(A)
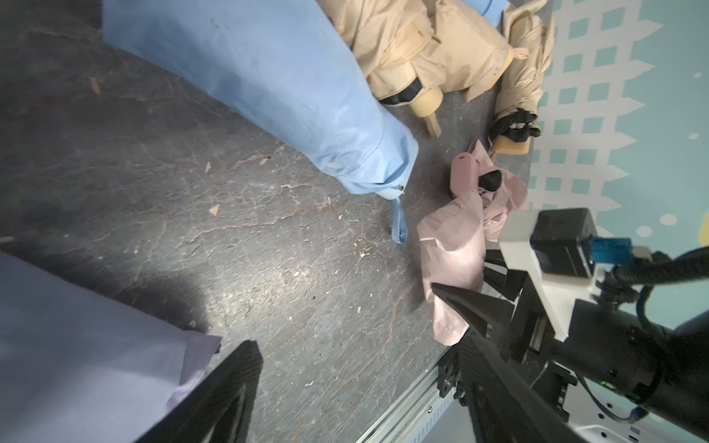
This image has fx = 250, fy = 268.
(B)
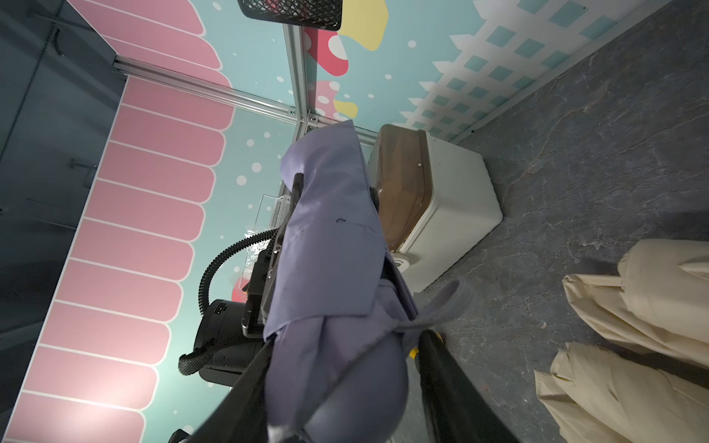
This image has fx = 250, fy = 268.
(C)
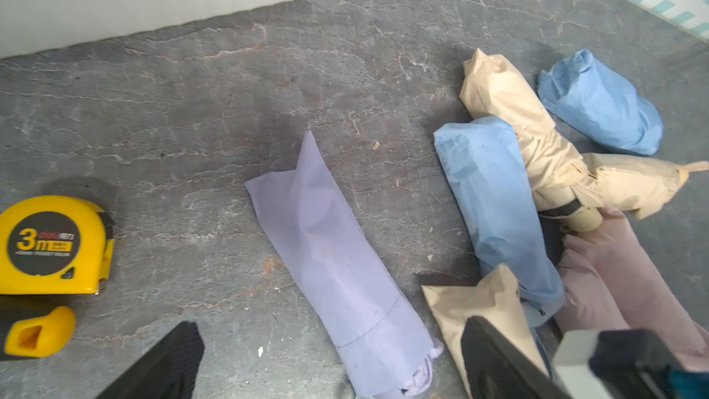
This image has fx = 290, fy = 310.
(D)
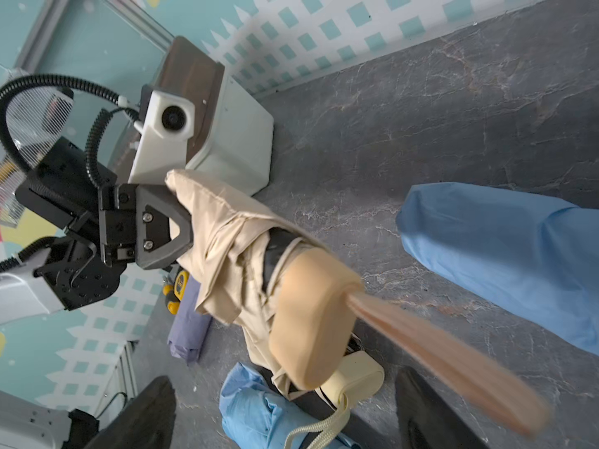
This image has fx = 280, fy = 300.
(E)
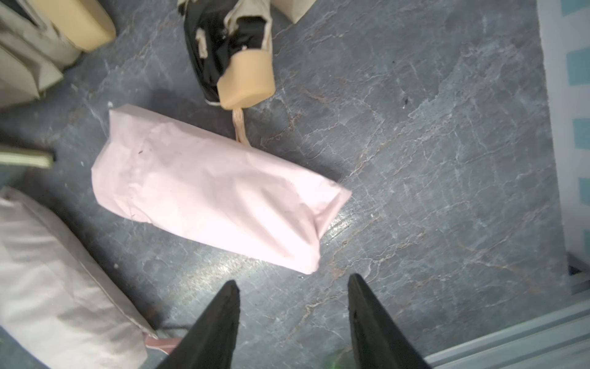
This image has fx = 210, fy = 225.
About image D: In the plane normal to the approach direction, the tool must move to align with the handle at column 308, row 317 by 0.4in right and 0.7in up.
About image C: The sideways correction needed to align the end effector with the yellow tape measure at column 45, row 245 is 6.4in left.
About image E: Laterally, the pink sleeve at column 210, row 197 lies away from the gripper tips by 2.5in left.
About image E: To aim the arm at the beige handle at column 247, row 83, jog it 1.1in left and 3.1in up.
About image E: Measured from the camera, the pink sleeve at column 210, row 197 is 6.5in away.
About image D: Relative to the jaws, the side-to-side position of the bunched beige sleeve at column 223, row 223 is 1.1in left.
